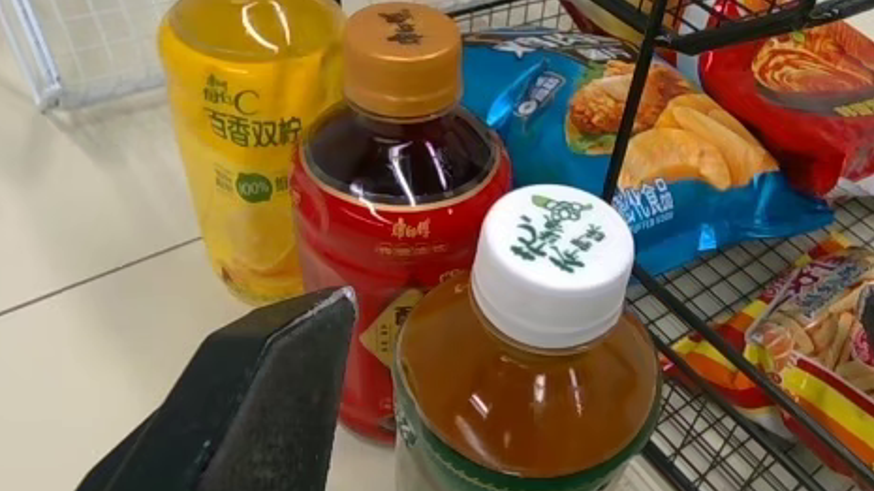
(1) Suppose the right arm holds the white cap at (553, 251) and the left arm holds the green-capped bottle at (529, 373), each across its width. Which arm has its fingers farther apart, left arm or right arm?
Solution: left arm
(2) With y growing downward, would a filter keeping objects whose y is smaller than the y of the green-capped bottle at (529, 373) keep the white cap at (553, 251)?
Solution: yes
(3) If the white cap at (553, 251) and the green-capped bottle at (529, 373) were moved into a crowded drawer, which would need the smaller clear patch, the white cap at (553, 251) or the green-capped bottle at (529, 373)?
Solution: the white cap
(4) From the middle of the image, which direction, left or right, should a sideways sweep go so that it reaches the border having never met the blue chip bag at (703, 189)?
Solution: left
